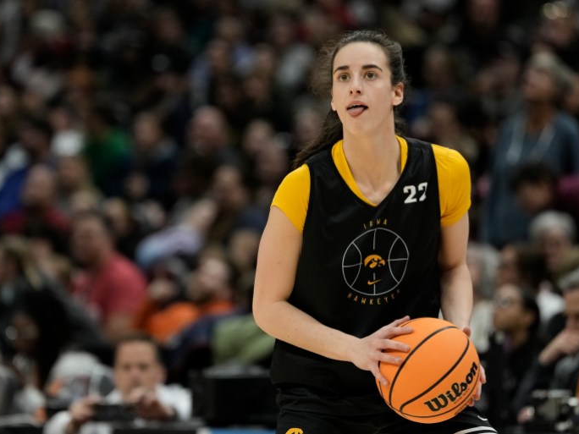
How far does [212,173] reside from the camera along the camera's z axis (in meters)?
24.4

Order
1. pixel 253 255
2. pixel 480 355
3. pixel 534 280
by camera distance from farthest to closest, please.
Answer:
pixel 253 255 → pixel 534 280 → pixel 480 355

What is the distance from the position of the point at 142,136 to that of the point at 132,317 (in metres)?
6.10

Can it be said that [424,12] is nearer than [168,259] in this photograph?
No

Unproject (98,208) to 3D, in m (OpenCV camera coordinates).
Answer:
(-1.85, -0.08, 23.79)

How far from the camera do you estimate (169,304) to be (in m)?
20.4

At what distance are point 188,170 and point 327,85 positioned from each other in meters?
15.0

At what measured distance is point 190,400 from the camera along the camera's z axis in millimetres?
14636

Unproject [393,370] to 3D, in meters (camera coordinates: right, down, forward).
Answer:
(0.36, 0.53, 8.50)

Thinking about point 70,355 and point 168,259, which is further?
point 168,259

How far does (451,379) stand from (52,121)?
20.4 meters

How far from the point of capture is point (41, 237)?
2393 cm

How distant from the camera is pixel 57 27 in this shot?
3239cm

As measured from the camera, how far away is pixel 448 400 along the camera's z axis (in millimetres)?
8498

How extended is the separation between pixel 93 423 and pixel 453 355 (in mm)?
5729

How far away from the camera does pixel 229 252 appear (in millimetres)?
20956

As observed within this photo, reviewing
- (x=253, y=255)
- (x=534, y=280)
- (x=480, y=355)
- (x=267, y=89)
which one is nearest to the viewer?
(x=480, y=355)

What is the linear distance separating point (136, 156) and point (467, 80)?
4041 mm

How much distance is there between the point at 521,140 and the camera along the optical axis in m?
20.1

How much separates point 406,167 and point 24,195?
16.2 m

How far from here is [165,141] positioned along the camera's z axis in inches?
1063

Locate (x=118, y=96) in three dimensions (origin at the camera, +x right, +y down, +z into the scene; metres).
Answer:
(-2.08, -1.47, 29.92)
